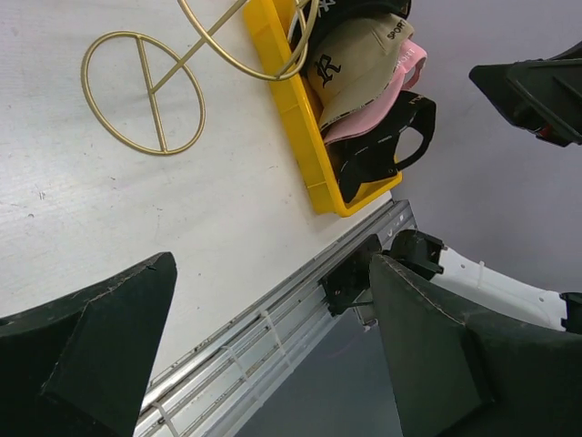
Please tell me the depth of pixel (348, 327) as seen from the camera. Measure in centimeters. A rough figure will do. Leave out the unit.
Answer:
61
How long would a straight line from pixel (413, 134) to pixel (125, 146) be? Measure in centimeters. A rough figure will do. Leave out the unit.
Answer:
63
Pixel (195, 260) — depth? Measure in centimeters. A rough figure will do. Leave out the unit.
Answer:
41
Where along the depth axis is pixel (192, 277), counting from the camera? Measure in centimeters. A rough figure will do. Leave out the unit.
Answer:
41
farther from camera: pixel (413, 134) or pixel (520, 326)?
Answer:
pixel (413, 134)
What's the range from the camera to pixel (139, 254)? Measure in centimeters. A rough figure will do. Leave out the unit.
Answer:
37
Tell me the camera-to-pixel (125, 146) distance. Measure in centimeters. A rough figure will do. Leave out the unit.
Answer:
38
